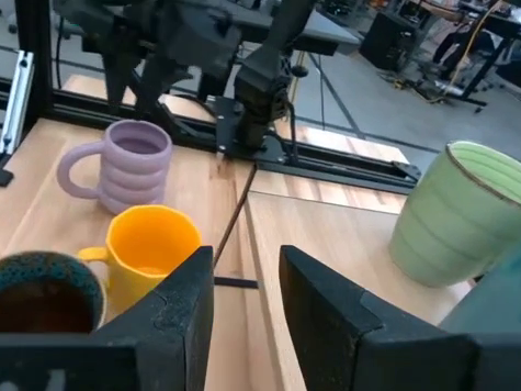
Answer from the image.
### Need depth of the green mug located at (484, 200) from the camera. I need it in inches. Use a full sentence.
The camera is separated from the green mug located at (484, 200) by 9.5 in.

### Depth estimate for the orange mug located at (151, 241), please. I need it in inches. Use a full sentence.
In camera coordinates, the orange mug located at (151, 241) has a depth of 14.6 in.

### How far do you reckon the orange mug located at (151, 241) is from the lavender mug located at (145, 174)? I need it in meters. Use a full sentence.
The actual distance between the orange mug located at (151, 241) and the lavender mug located at (145, 174) is close to 0.093 m.

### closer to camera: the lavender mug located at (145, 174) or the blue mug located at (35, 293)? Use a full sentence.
Of the lavender mug located at (145, 174) and the blue mug located at (35, 293), the shallower in depth is the blue mug.

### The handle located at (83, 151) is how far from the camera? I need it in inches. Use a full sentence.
Along the camera's viewing axis, the handle located at (83, 151) is 16.1 in out.

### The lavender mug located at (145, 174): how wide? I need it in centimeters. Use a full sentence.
From the image, the width of the lavender mug located at (145, 174) is estimated at 11.7 cm.

